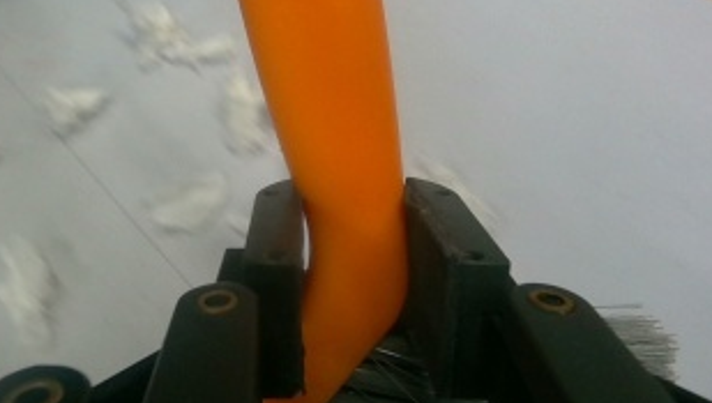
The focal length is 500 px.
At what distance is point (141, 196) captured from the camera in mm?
254

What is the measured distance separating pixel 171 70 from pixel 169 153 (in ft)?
0.181

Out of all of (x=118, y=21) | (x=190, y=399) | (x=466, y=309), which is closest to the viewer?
(x=190, y=399)

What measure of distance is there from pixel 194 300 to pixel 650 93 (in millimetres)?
269

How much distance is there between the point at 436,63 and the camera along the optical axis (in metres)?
0.278

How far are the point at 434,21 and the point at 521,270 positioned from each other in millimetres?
147

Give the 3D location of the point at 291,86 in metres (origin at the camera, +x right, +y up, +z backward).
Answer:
(-0.011, 0.020, -0.086)

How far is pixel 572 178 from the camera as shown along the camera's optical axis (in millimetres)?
250

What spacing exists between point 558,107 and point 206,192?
18.5 centimetres

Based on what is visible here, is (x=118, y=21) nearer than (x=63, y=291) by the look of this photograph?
No

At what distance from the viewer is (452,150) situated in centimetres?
25.8

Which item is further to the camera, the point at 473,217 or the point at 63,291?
the point at 63,291

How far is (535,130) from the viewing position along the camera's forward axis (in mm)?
260

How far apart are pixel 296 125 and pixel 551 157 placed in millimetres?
197

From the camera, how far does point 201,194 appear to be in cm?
25.2

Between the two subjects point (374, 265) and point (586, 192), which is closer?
point (374, 265)

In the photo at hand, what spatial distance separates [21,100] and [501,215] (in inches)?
11.01

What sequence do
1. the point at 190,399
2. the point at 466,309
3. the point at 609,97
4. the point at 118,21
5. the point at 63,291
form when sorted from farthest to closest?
the point at 118,21 → the point at 609,97 → the point at 63,291 → the point at 466,309 → the point at 190,399

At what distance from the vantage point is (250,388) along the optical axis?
0.179ft

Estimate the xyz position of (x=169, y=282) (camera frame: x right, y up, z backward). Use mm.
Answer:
(-91, -39, -237)

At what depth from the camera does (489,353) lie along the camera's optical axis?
0.080 m

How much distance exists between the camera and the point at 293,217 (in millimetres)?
90

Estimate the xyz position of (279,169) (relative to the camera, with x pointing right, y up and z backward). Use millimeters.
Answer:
(-40, 17, -257)
